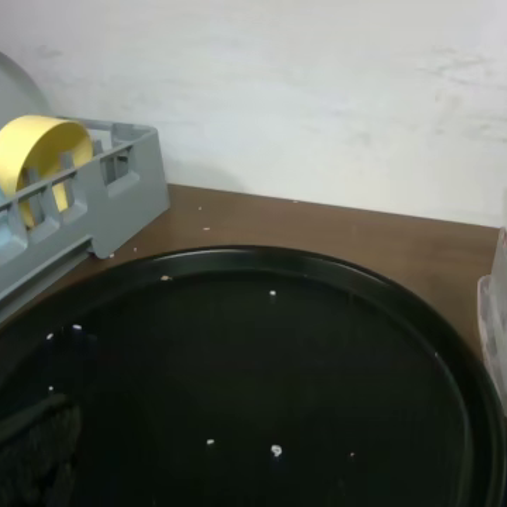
Left of the end effector or right of it, where's the round tray at (x=276, y=386)?
=> Left.
Estimate the distance from the camera to the round tray at (x=276, y=386).
=> 32.9 cm.
